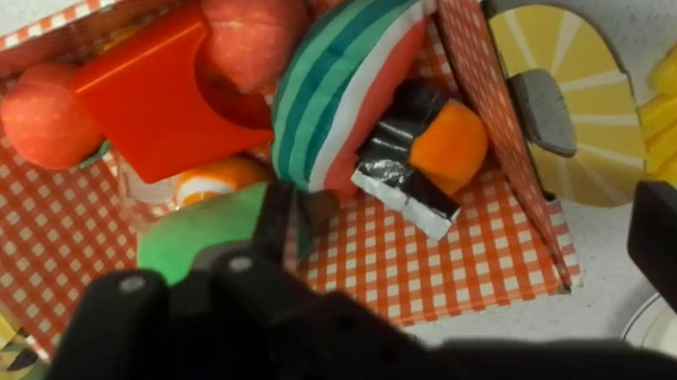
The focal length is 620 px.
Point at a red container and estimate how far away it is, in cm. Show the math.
Position in the image: (159, 99)
Edge pixels: (131, 37), (209, 162)
Size in pixels = √((209 − 131)² + (162 − 37)²) = 147 px
True size ≈ 6.8 cm
Distance from the camera = focal length × true size / size in pixels = 620 × 6.8 / 147 = 28.7 cm
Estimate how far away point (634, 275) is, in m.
0.367
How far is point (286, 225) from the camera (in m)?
0.133
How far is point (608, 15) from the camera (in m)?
0.295
